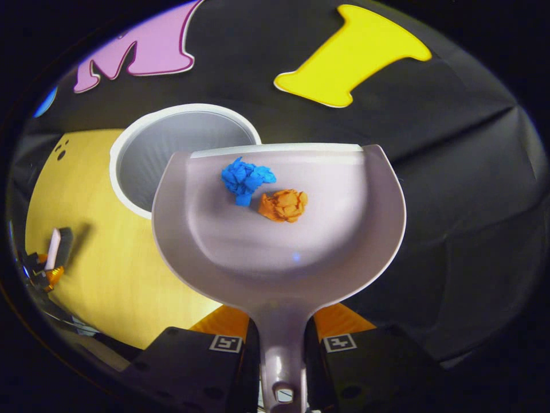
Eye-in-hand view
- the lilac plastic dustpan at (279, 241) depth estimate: 15.8cm
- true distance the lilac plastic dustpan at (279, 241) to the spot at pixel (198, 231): 7.8cm
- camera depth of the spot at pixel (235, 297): 11.3cm
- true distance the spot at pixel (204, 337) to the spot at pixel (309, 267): 10.8cm
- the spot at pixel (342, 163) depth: 16.7cm
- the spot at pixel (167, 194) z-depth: 14.9cm
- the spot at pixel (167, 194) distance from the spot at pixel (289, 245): 12.4cm
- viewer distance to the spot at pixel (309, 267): 14.8cm
